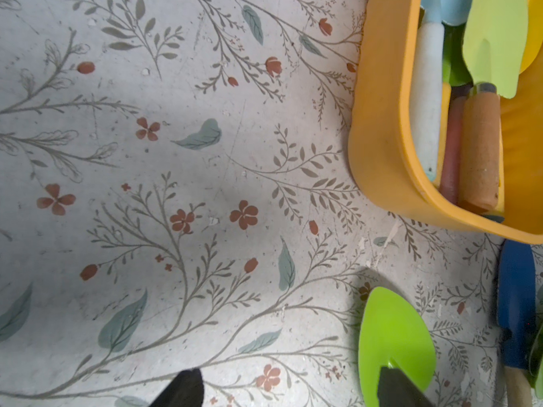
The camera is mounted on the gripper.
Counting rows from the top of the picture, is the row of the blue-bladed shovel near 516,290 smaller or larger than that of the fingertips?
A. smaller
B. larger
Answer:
A
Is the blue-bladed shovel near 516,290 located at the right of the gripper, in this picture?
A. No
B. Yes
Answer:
B
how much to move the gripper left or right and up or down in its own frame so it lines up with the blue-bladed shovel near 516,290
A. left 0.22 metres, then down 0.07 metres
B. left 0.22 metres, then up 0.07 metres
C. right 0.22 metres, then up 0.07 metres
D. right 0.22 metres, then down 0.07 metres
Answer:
D
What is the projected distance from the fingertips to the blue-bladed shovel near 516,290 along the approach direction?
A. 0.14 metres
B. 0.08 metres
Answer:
A
